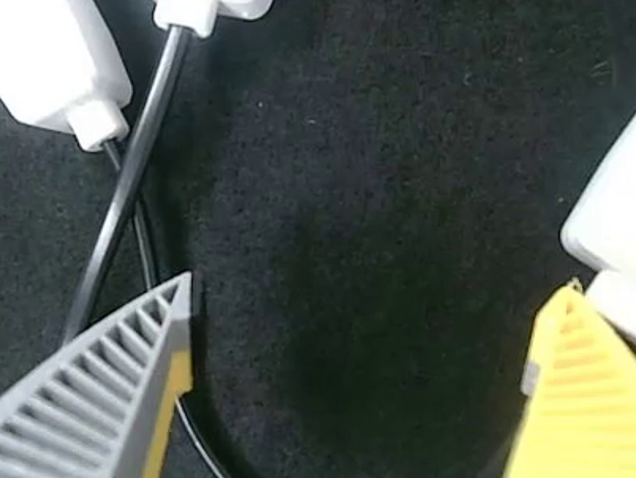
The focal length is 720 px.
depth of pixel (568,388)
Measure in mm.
The z-distance from the camera to pixel (568,388) is 97 millimetres.
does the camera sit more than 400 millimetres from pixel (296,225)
Nope.
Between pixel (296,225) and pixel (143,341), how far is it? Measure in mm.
Straight-line distance, pixel (143,341) to pixel (296,225): 49 millimetres.
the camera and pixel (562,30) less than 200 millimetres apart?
Yep.
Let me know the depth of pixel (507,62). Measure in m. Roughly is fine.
The camera is separated from pixel (507,62) by 0.14 metres.
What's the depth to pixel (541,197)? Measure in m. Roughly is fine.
Pixel (541,197) appears at a camera distance of 0.14 metres.
